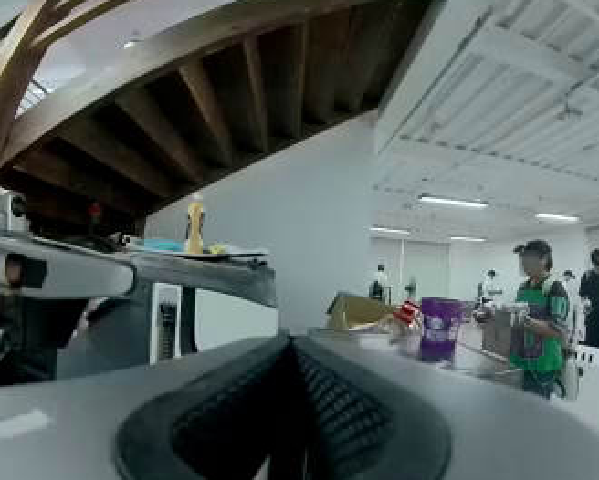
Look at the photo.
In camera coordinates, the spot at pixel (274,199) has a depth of 82 in.
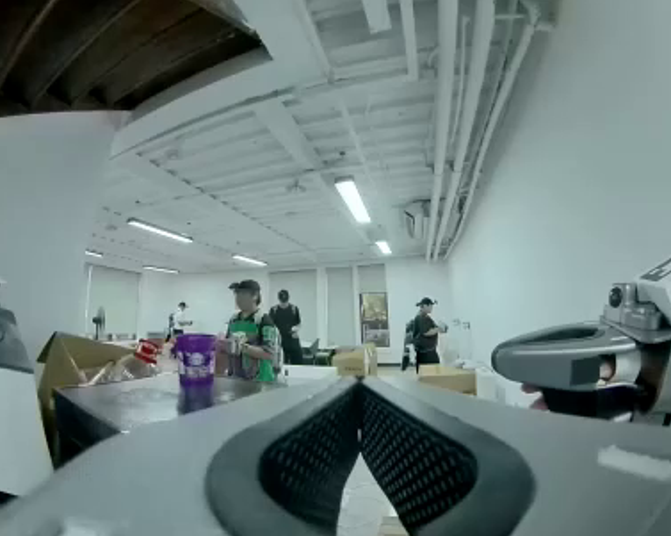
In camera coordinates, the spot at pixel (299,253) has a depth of 212 in.
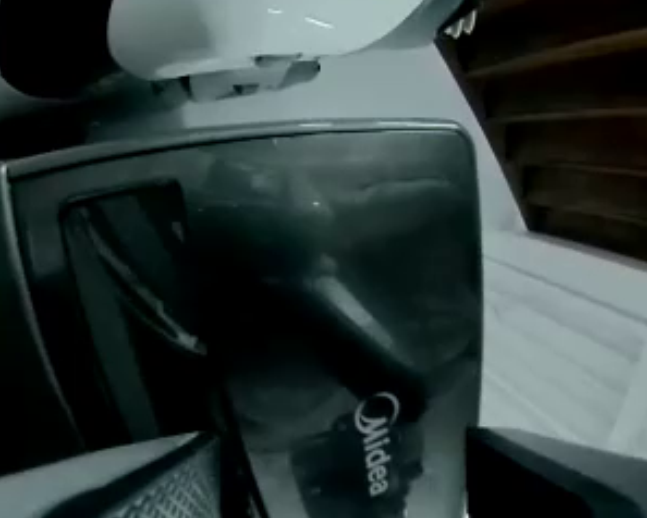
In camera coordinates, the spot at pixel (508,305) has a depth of 92 in.
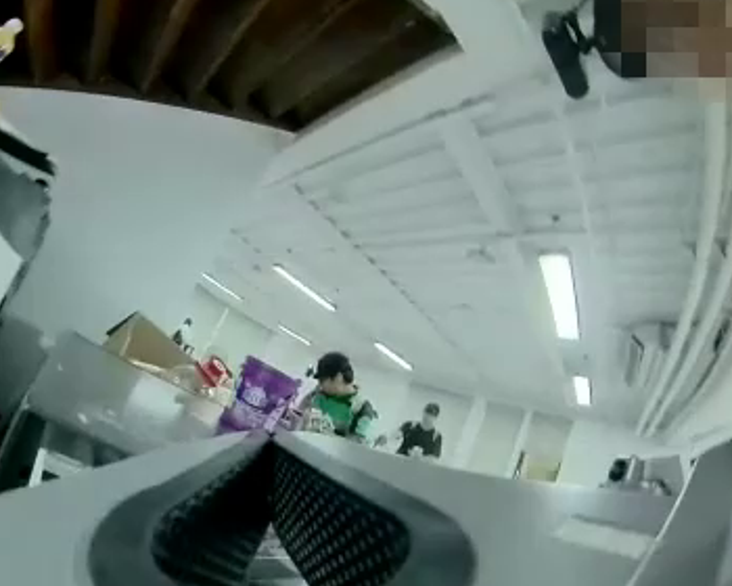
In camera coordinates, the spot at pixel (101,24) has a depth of 27 in.
